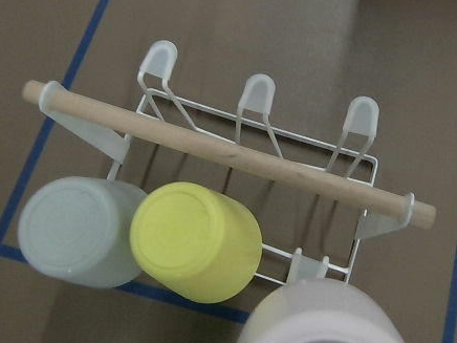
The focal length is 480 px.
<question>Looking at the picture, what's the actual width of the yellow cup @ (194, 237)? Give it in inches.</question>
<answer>Best guess: 2.4 inches.</answer>
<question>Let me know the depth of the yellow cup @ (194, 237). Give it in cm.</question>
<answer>About 27.6 centimeters from the camera.</answer>
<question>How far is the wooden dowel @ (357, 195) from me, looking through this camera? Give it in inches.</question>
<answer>Its depth is about 10.7 inches.</answer>
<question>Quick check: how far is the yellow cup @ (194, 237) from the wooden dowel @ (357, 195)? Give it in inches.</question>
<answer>About 3.8 inches.</answer>
